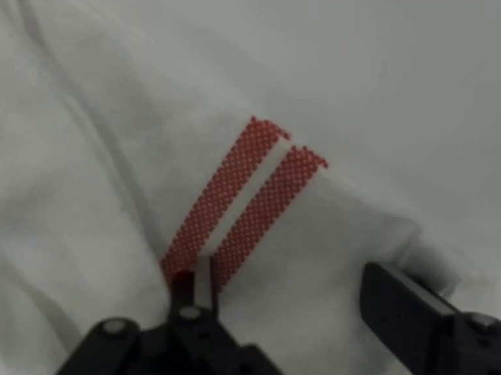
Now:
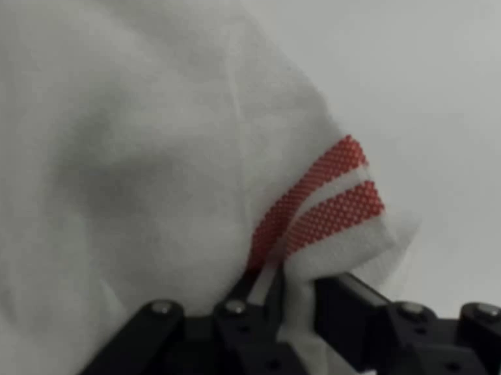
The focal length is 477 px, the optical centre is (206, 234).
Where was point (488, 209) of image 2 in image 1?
out of view
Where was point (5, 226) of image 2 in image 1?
out of view
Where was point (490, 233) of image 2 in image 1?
out of view
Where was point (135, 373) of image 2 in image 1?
on the gripper
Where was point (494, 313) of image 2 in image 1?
on the gripper
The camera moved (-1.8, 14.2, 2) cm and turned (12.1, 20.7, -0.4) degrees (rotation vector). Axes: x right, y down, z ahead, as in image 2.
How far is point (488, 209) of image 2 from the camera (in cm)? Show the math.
Match in image 1: out of view, so can't triangulate
Depth by eye ≈ 19.7 cm
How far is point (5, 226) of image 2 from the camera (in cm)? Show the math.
Match in image 1: out of view, so can't triangulate
Depth by eye ≈ 13.3 cm
